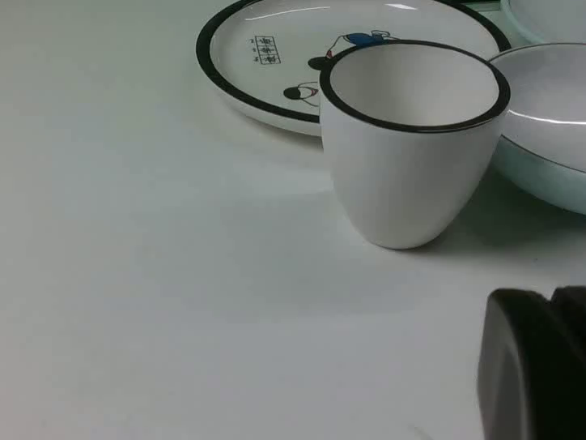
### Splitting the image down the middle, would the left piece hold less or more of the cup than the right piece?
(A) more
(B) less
(B)

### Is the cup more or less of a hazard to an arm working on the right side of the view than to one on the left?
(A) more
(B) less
(A)

